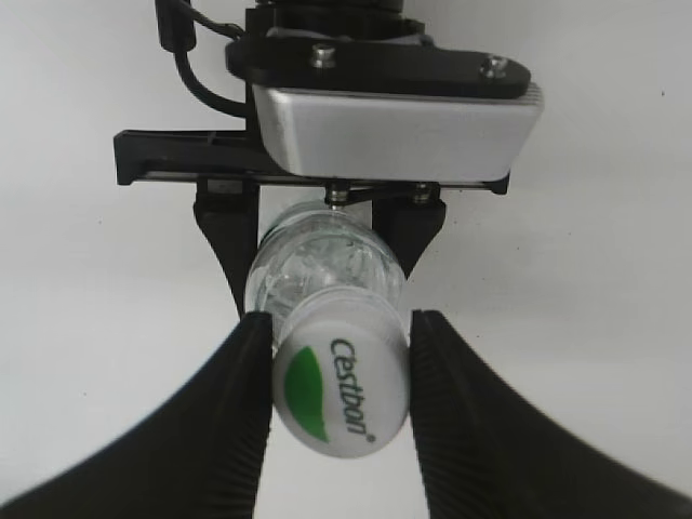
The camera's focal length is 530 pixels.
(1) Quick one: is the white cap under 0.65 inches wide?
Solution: no
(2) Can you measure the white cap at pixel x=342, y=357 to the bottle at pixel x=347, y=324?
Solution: 0.3 inches
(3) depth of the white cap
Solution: 4.3 inches
